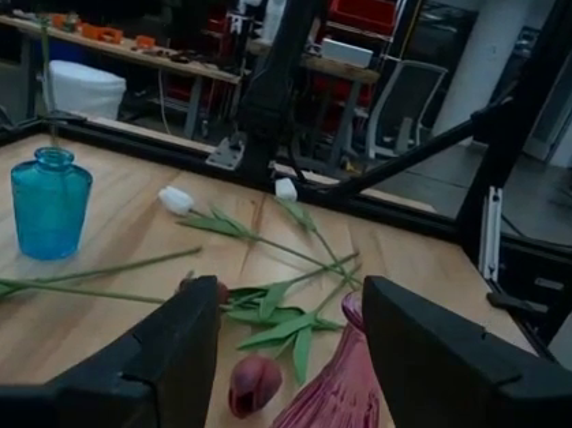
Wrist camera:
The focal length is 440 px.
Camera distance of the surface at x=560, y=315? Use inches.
30.0 inches
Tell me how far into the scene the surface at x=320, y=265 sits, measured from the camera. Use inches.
21.6 inches
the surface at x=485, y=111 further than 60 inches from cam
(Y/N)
N
